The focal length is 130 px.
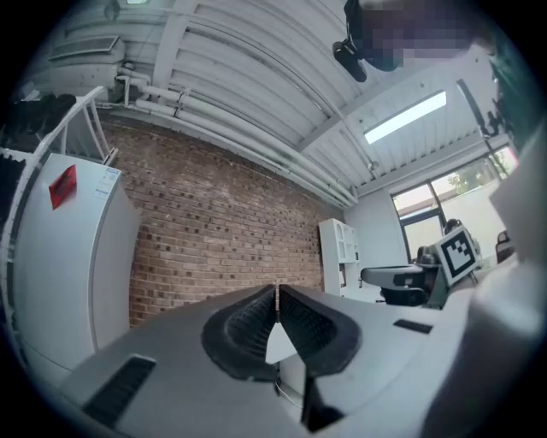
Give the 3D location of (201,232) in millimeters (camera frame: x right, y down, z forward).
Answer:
(-618, 114, 1009)

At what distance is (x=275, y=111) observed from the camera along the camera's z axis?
4.309ft

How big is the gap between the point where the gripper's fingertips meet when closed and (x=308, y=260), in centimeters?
173.5

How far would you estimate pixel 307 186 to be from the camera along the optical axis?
2183 millimetres

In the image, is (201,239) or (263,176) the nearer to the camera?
(201,239)

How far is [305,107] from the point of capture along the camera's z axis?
1257 millimetres

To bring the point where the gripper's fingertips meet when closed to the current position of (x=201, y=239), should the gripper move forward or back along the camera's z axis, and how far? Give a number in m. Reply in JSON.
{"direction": "forward", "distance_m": 0.880}

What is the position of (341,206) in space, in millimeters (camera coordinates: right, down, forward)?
(1624, -297, 2880)

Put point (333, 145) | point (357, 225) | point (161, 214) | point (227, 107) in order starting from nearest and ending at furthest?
point (161, 214) < point (227, 107) < point (333, 145) < point (357, 225)

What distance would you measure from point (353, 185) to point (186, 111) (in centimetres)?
324.4

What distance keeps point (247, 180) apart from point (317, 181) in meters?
1.12

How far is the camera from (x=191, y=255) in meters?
0.90

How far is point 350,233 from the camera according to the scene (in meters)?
2.12

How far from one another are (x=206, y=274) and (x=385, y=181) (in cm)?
343.8

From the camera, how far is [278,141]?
1.32 m

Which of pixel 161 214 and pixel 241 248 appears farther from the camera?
pixel 241 248

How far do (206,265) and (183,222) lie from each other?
40.2 centimetres

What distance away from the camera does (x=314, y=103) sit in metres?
1.20

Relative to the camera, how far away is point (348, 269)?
1.98m

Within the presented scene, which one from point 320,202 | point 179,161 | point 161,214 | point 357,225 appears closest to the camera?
point 161,214

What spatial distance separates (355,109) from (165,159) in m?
2.07

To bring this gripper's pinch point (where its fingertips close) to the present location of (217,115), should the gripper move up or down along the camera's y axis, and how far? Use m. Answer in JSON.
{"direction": "up", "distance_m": 1.046}

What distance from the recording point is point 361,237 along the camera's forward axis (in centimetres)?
250.0

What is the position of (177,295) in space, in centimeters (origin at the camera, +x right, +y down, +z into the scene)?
(-72.0, 57.3, 74.4)

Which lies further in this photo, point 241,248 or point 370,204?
point 370,204

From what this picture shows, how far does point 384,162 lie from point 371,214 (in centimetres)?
110.2

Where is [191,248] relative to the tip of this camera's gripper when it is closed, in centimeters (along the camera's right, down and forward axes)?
(-67.5, 18.5, 81.0)
